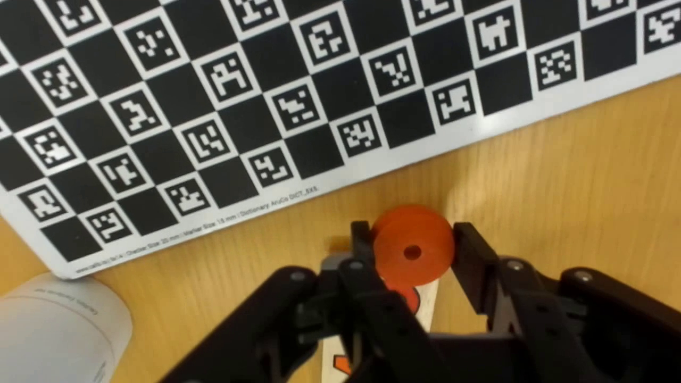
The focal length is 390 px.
Prompt: Assess if the orange disc at column 413, row 233 is at a larger distance from the camera than pixel column 425, row 337. Yes or no?
Response: Yes.

Prompt: Assess if pixel column 279, row 365 is at a larger distance from the camera than pixel column 233, row 56. Yes or no?
Response: No.

Prompt: From the camera, how far is pixel column 111, row 45?
Response: Roughly 14.2 cm.

Prompt: How much distance separates the camera from pixel column 458, row 114?
Response: Depth: 15.8 cm.

Prompt: How much distance separates the camera from pixel column 121, row 117?
Response: Its depth is about 15.4 cm.

